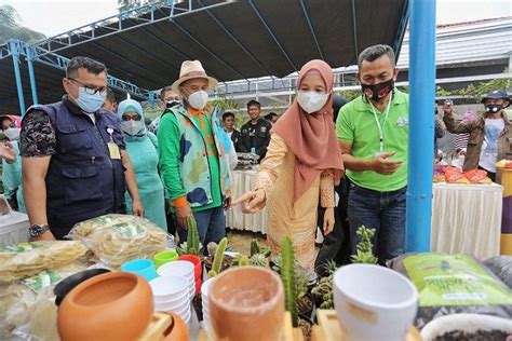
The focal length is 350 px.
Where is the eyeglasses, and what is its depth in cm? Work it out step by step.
Pixel: (91, 89)
Edges: (68, 79), (106, 94)
Size in pixels = √((106 − 68)² + (94 − 79)²) = 41 px
True size ≈ 18.4 cm
Depth = focal length × true size ÷ size in pixels = 350 × 18.4 ÷ 41 = 157.1 cm
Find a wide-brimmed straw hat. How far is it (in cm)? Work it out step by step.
Pixel: (192, 73)
Edges: (179, 74), (214, 78)
Size in pixels = √((214 − 179)² + (78 − 74)²) = 35 px
True size ≈ 19.3 cm
Depth = focal length × true size ÷ size in pixels = 350 × 19.3 ÷ 35 = 193.0 cm
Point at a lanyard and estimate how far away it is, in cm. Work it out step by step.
Pixel: (378, 122)
Edges: (380, 151), (391, 93)
Size in pixels = √((391 − 380)² + (151 − 93)²) = 59 px
True size ≈ 28.2 cm
Depth = focal length × true size ÷ size in pixels = 350 × 28.2 ÷ 59 = 167.3 cm
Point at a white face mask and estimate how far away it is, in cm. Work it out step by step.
Pixel: (311, 100)
Edges: (297, 99), (326, 101)
Size in pixels = √((326 − 297)² + (101 − 99)²) = 29 px
True size ≈ 12.3 cm
Depth = focal length × true size ÷ size in pixels = 350 × 12.3 ÷ 29 = 148.4 cm
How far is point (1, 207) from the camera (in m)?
1.85
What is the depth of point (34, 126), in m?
1.45
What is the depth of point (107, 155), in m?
1.63
